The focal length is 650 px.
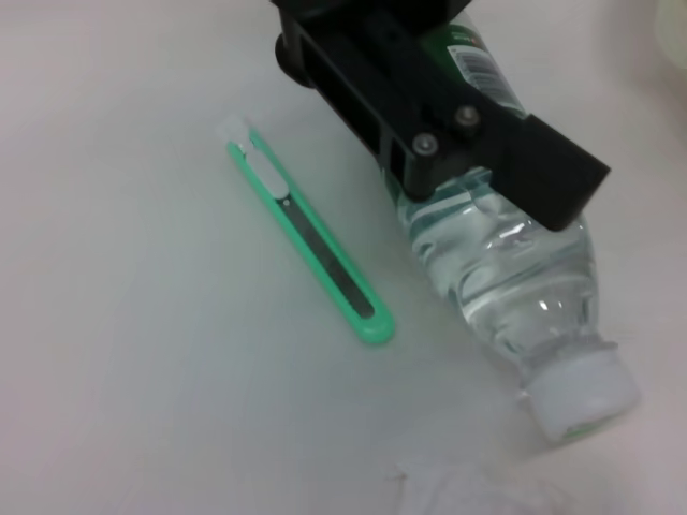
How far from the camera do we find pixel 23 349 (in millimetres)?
273

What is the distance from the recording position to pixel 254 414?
0.25 m

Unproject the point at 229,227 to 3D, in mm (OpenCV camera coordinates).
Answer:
(-54, -14, 290)

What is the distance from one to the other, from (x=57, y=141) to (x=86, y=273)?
0.267 feet

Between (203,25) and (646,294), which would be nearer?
(646,294)

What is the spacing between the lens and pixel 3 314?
0.927 feet

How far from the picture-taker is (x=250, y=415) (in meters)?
0.25

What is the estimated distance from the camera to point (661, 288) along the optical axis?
252 mm

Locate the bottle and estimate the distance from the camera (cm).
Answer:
(505, 290), 21.1 cm

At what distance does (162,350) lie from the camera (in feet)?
0.87

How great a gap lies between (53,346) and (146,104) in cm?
13.0

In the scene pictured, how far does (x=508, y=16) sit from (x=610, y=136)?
8.7 cm

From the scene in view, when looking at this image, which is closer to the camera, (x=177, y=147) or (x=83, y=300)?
(x=83, y=300)

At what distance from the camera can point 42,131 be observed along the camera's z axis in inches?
13.02

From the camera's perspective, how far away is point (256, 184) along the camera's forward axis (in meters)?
0.29

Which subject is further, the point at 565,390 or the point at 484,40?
the point at 484,40

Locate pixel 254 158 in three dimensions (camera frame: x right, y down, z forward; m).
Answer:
(-0.044, -0.046, 0.296)

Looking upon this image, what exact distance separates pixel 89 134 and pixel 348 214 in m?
0.14
